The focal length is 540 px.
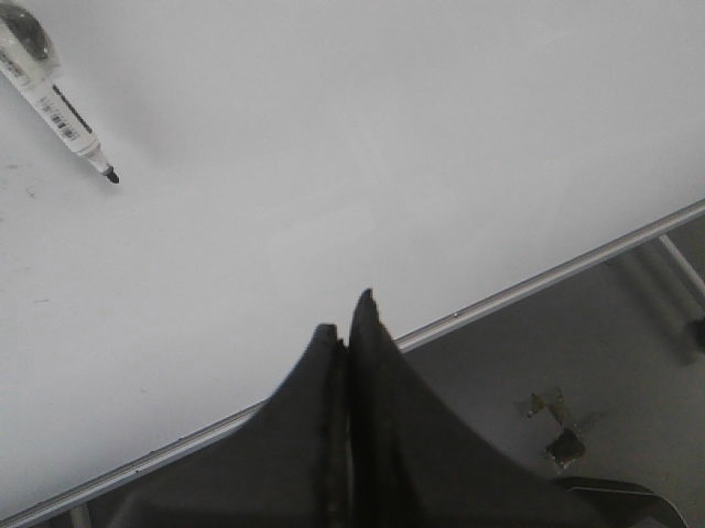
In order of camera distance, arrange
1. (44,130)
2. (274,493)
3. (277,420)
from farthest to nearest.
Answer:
(44,130)
(277,420)
(274,493)

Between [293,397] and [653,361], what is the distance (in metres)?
1.143

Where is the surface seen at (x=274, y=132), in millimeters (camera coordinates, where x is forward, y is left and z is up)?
(331, 48, 66)

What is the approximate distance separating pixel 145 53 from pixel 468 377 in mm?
902

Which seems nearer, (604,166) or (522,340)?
(604,166)

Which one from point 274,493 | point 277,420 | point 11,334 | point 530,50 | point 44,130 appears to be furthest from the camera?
point 530,50

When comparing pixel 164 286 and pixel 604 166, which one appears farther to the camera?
pixel 604 166

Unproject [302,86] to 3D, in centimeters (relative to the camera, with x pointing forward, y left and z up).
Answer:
(32.3, 3.0, 9.2)

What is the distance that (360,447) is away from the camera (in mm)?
91

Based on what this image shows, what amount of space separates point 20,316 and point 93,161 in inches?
4.62

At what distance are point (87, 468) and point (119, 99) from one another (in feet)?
0.916

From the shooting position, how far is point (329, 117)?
13.29 inches

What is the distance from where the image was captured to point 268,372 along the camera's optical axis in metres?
0.420

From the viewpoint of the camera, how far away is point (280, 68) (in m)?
0.314

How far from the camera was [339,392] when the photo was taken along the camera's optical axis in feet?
0.328

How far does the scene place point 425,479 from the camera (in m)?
0.064

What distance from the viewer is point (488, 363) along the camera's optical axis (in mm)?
1047

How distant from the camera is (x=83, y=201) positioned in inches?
12.28

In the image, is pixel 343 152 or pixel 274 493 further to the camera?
pixel 343 152

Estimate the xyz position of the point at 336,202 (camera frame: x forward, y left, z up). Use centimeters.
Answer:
(36.8, 1.2, 2.5)

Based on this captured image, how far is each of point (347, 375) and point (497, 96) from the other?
0.305 m

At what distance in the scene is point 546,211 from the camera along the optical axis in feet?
1.445

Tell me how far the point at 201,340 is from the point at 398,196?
0.568ft
